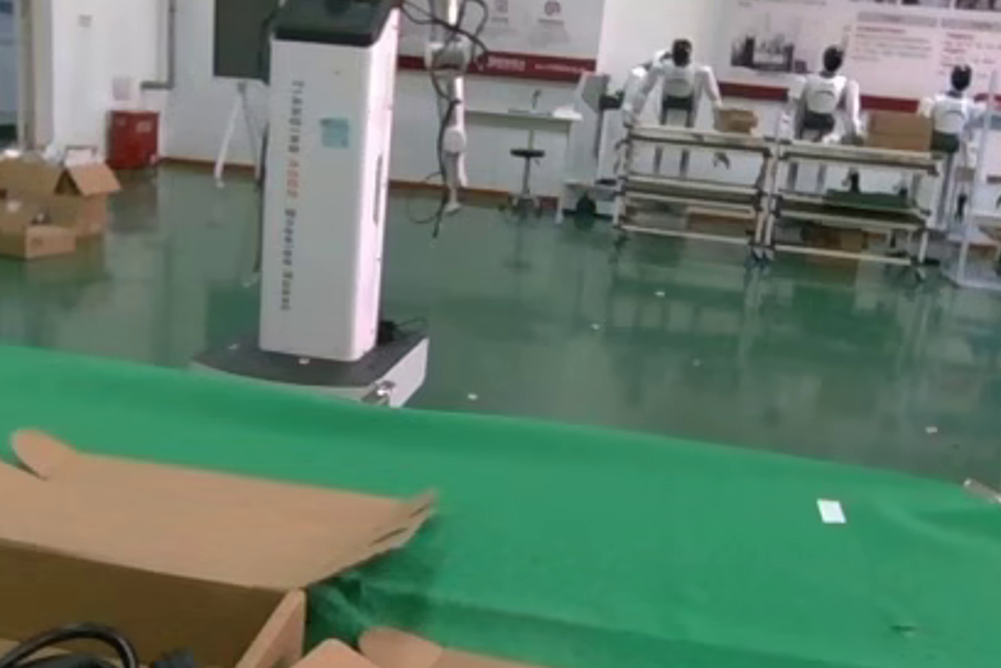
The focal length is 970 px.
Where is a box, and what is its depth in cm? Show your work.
Pixel: (891, 131)
Endpoints: (867, 129), (930, 134)
Span in pixels = sqrt((930 - 867)^2 + (134 - 129)^2) = 63 px
Actual span: about 35.2 cm
Depth = focal length * actual span / span in pixels = 970 * 35.2 / 63 = 542.0 cm
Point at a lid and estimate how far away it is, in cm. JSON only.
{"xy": [199, 524], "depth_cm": 56.8}
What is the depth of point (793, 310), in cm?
471.0
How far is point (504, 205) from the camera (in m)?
6.508
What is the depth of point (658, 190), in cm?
585.5
